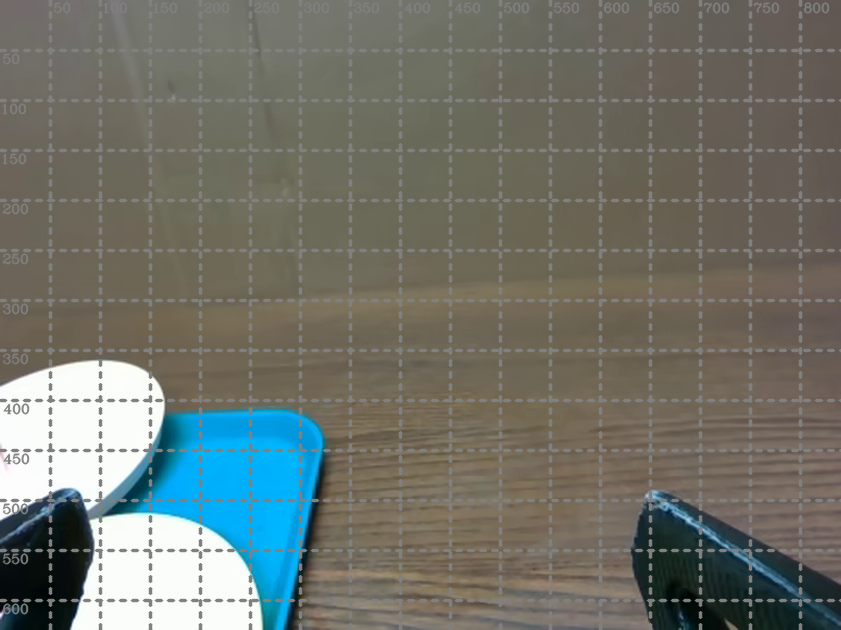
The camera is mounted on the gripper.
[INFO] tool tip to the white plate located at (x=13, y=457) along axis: 0.258 metres
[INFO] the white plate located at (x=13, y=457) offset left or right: left: 0.255 metres
